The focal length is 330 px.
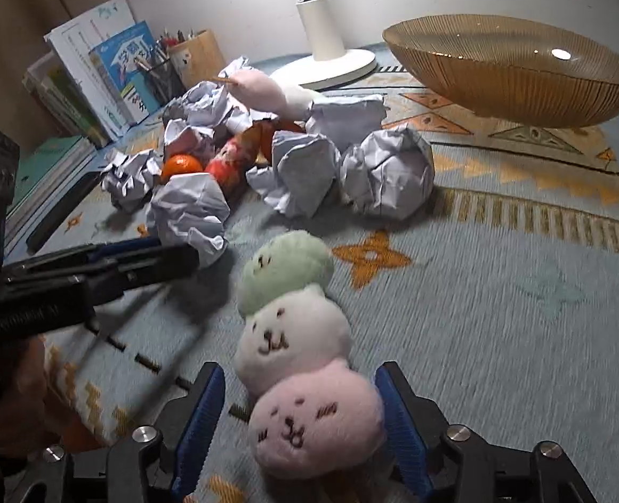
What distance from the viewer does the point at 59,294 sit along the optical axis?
0.10 meters

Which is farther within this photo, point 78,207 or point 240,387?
point 78,207

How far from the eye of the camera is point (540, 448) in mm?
60

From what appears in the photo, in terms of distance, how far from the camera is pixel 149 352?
17.8 cm

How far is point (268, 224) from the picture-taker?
226mm

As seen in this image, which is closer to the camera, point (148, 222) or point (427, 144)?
point (427, 144)

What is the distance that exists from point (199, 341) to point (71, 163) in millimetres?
599

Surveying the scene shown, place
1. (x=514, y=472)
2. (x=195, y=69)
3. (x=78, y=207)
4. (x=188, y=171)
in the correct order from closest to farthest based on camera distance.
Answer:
(x=514, y=472)
(x=188, y=171)
(x=78, y=207)
(x=195, y=69)

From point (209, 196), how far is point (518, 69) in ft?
0.71

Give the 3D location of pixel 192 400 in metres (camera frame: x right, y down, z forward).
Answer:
(-0.036, 0.045, 0.089)

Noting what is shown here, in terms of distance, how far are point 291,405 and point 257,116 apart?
28.8cm

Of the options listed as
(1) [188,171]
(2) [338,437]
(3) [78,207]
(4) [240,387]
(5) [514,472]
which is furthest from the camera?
(3) [78,207]

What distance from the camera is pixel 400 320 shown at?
15.0 centimetres

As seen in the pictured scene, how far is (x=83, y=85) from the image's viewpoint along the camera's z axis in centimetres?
47.5

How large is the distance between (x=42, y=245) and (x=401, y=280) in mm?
479

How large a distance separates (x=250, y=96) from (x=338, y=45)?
290mm

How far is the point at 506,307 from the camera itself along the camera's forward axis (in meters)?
0.14

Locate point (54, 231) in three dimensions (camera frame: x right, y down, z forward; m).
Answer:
(-0.371, -0.040, 0.376)

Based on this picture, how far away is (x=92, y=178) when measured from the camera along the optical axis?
0.43 meters

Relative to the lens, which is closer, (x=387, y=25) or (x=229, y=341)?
(x=229, y=341)

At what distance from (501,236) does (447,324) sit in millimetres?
67

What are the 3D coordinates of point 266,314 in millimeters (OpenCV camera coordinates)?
(-17, 25, 129)

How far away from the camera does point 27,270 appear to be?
0.15m
